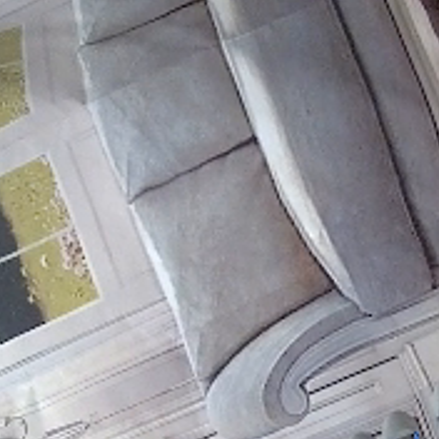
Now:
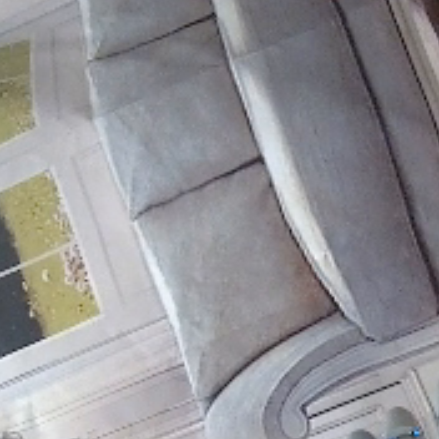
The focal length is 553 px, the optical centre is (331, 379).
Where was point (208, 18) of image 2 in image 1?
[198, 1]
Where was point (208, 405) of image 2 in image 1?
[208, 384]
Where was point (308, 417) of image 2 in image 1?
[307, 393]
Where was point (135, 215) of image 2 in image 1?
[131, 199]
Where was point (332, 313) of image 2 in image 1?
[329, 290]
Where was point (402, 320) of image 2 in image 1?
[398, 295]
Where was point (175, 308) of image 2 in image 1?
[173, 289]
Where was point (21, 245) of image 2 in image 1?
[18, 231]
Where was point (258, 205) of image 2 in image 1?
[253, 186]
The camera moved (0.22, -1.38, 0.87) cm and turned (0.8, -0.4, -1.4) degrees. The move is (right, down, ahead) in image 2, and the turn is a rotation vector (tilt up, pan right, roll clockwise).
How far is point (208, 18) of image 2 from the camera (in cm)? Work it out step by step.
In image 1: (198, 1)
Lens distortion: small, but non-square pixels can throw off triangulation
Depth: about 59.4 cm
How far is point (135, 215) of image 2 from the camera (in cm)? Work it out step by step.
In image 1: (131, 199)
Lens distortion: small, but non-square pixels can throw off triangulation
Depth: about 55.4 cm
